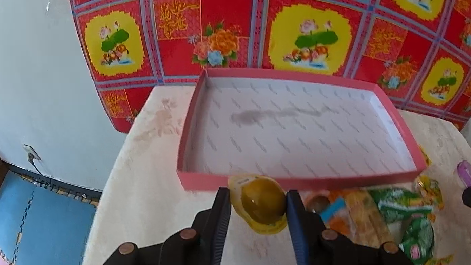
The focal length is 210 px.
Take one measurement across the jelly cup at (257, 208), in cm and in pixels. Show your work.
Physical span ~ 3.6 cm
Endpoints: (256, 174), (258, 233)
Span in the image = sqrt((258 - 256)**2 + (233 - 174)**2) = 59 px
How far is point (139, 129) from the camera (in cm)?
22.7
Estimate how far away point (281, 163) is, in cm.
21.6
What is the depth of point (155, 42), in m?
0.24
